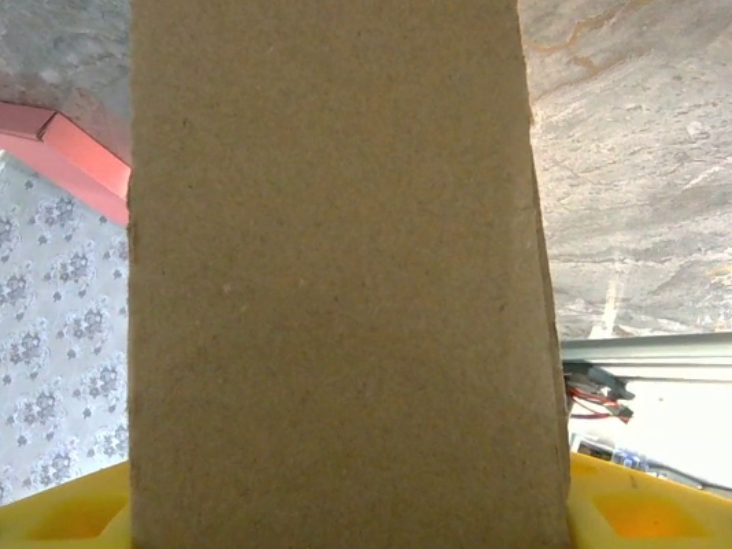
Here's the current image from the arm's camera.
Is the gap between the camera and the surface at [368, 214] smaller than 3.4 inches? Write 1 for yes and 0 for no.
1
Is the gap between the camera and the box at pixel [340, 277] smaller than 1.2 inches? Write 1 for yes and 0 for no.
0
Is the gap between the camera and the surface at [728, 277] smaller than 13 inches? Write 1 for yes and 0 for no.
1
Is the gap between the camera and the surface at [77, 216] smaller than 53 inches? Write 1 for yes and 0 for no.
1
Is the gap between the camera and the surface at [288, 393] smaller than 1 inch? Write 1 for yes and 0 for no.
0
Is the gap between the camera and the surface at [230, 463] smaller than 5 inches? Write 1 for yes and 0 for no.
1
